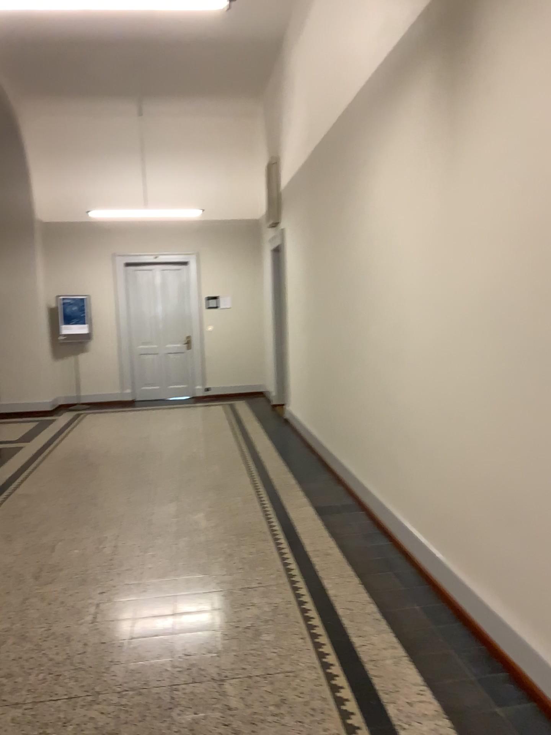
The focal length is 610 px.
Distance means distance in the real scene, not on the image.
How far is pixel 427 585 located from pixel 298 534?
105cm

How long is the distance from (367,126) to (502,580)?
3021 millimetres

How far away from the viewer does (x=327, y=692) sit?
239 centimetres

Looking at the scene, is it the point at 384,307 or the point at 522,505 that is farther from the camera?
the point at 384,307

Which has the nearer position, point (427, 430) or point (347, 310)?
point (427, 430)

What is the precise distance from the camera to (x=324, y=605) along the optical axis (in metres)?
3.06

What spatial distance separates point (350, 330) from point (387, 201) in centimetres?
131

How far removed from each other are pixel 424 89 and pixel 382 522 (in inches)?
105

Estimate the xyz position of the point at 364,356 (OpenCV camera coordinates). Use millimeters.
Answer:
(667, -25, 4523)

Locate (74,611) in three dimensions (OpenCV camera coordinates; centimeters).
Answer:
(-101, 127, 309)

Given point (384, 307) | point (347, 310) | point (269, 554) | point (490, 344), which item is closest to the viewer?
point (490, 344)

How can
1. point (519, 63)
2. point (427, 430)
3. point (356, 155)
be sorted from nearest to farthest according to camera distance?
point (519, 63) → point (427, 430) → point (356, 155)

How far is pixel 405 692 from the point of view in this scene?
236cm

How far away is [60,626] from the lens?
296cm

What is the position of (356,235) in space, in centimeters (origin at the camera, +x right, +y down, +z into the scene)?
(62, -94, 466)

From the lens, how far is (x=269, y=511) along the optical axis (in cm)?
449

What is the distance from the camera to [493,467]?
8.57 feet

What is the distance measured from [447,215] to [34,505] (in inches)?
148

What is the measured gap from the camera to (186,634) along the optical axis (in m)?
2.84

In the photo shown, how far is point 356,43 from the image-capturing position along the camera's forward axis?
425 centimetres

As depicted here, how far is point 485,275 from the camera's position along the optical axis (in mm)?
2615

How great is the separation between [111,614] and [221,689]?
86 centimetres

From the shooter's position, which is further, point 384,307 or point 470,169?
point 384,307
